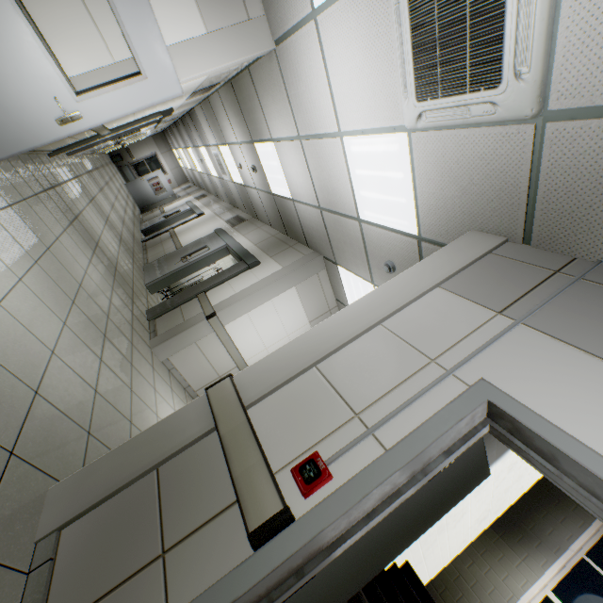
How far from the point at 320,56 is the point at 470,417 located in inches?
131

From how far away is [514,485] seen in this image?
5402 millimetres

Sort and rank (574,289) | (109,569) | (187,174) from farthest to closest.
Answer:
(187,174), (574,289), (109,569)

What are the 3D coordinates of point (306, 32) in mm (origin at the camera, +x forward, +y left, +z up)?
(2908, -50, 2595)

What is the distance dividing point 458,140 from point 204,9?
9.81 ft

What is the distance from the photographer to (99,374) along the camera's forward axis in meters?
2.88

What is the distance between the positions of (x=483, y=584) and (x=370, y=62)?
771cm

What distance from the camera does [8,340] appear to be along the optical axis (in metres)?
2.02

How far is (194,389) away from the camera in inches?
216

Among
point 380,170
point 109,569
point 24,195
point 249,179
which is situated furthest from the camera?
point 249,179

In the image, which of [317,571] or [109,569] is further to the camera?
[109,569]

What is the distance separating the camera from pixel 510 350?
58.9 inches

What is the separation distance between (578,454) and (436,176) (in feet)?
6.82

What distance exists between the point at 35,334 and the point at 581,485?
3.31m

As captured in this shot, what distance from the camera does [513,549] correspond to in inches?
211

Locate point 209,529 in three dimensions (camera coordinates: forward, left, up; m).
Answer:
(1.27, 0.39, -0.96)

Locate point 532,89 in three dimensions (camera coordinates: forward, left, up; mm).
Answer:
(1585, -1216, 1117)

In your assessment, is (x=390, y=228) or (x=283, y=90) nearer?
(x=390, y=228)

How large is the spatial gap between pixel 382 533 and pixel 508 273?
5.43 ft

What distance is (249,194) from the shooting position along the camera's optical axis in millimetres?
7844

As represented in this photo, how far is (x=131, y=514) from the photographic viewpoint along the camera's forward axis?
1.44m

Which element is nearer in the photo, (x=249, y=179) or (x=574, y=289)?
(x=574, y=289)

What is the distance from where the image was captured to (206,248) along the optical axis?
310 inches
